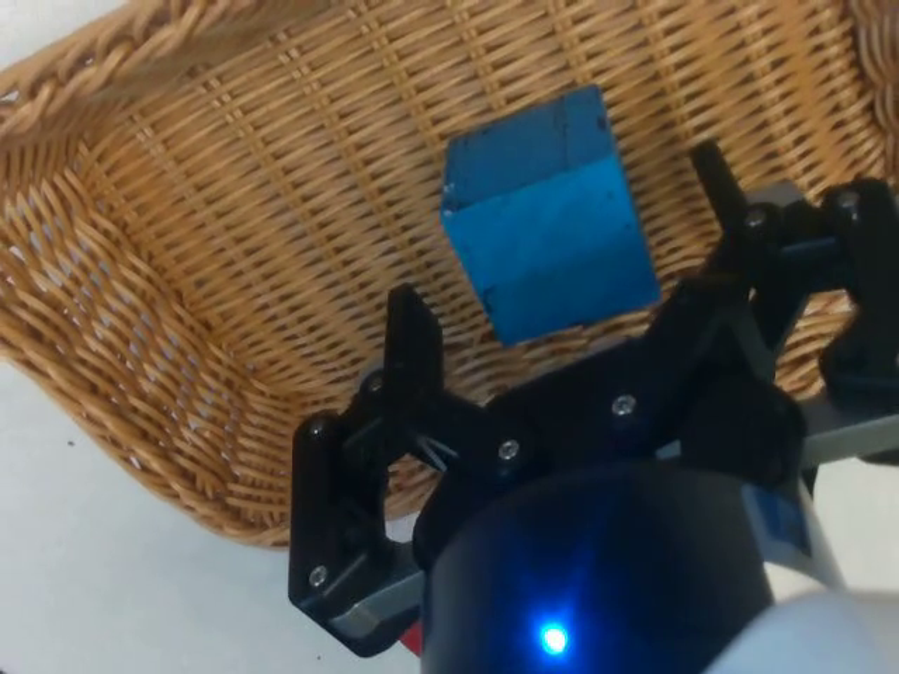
> Give the 3D distance separating the wicker basket at (169, 253) and the blue cube at (551, 219).
145 mm or so.
